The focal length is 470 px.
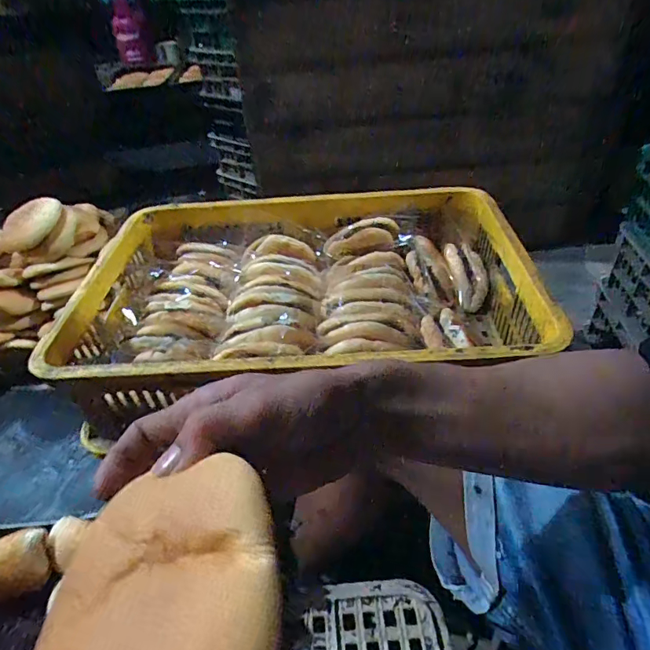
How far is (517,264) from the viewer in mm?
622

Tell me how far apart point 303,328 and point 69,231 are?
2.192ft

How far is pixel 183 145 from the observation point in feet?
5.828

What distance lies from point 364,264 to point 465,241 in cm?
19.8

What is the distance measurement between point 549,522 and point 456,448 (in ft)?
0.467

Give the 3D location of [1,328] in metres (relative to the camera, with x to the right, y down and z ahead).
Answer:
(-0.704, 0.008, 1.016)

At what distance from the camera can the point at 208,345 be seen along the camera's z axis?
0.667 metres

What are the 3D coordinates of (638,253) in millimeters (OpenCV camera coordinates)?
(593, -134, 883)

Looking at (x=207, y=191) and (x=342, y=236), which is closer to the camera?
(x=342, y=236)

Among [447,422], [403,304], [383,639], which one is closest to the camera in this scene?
[447,422]

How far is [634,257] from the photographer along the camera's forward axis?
2.917ft

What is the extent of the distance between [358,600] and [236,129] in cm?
152.4

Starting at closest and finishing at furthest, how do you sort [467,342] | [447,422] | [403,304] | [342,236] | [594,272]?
[447,422]
[467,342]
[403,304]
[342,236]
[594,272]

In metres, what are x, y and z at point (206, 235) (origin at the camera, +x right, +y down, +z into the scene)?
(-0.216, -0.163, 0.849)

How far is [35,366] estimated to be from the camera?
526 millimetres

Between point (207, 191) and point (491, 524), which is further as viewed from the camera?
point (207, 191)

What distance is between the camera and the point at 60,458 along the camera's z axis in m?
0.893

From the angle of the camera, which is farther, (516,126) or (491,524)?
(516,126)

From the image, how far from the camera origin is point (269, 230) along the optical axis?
32.62 inches

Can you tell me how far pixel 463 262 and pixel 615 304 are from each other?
1.476ft

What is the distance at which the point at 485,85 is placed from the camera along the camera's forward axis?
0.497m

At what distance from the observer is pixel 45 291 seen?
100.8 centimetres

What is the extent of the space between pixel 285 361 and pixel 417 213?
1.423 ft
